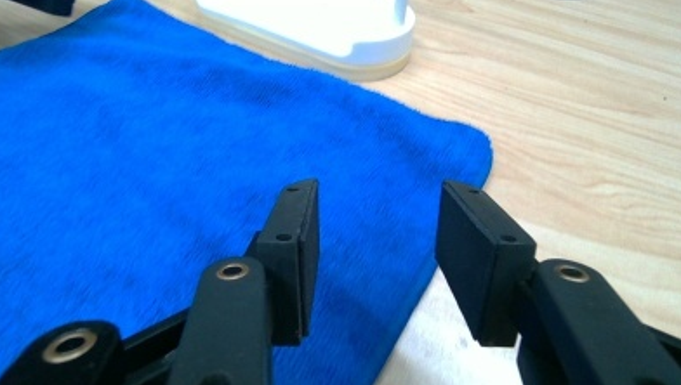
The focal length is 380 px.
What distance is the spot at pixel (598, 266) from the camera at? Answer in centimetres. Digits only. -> 15.1
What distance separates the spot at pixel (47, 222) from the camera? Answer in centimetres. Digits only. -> 16.0
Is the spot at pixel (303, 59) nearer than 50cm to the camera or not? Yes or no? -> Yes.
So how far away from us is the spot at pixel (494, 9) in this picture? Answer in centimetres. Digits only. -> 29.7
